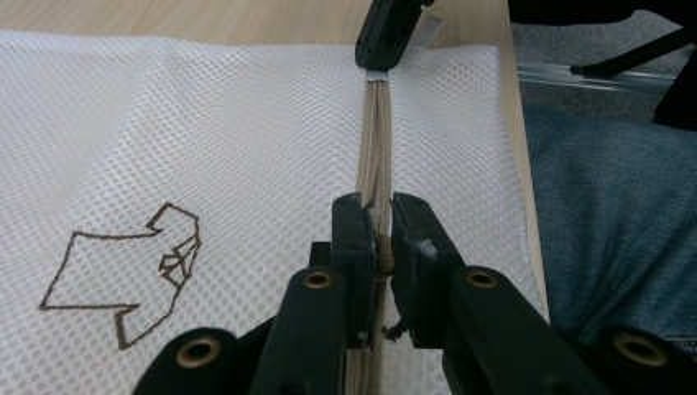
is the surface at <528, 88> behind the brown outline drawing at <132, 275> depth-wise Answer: yes
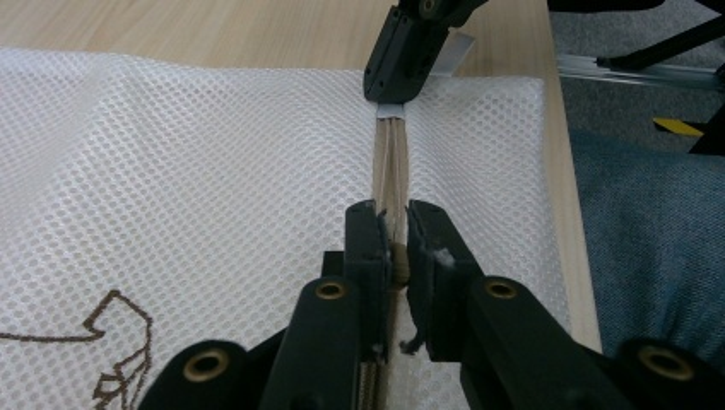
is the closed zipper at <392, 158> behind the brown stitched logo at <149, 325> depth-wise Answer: yes
